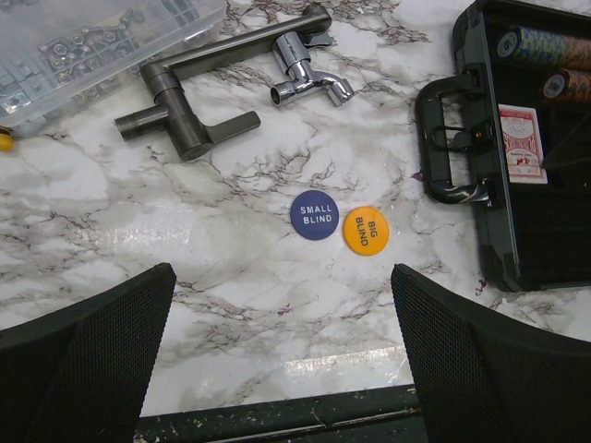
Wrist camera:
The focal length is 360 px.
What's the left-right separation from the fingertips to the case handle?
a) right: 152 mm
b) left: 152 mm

a

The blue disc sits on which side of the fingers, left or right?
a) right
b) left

a

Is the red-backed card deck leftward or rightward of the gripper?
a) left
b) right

b

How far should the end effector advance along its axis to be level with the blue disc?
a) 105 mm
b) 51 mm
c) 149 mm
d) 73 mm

c

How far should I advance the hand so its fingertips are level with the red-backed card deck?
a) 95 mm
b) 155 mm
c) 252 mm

c

